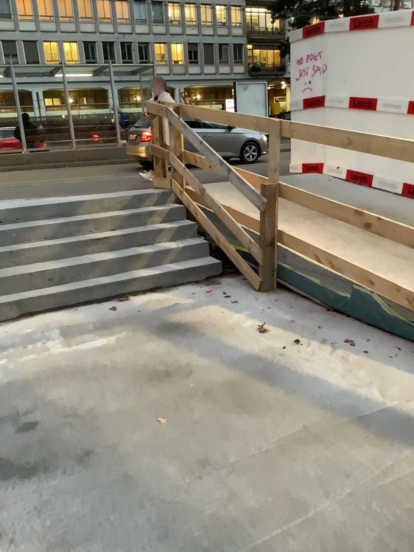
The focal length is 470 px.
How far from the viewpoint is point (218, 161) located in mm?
4634

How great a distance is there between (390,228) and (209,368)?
152 cm

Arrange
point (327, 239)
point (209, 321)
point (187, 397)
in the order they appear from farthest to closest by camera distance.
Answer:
point (327, 239)
point (209, 321)
point (187, 397)

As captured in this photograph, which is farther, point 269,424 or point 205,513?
point 269,424

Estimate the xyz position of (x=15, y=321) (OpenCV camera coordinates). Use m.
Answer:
(-1.66, 0.40, 4.12)

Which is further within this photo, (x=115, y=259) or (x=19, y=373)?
(x=115, y=259)

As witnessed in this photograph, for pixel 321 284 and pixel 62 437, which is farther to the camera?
pixel 321 284

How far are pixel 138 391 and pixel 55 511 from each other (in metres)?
0.96

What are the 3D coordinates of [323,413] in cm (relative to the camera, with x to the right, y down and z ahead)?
(60, 71, 245)

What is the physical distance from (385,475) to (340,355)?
3.80 feet

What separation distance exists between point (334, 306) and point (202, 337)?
1.12 m

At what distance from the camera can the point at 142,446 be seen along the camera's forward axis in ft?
7.53

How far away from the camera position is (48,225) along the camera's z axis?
4965 mm

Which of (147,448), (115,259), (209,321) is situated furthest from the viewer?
(115,259)

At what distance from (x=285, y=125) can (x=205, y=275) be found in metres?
1.73

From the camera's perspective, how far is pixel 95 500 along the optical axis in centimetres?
197

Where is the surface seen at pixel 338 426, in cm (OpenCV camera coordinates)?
(65, 74, 233)

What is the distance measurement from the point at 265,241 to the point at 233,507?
108 inches

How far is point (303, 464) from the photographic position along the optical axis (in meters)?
2.08

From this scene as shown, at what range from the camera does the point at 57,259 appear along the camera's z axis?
469cm

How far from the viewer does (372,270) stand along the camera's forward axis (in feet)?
11.3

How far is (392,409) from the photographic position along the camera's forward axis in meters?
2.45

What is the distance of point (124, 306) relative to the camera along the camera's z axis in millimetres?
4341
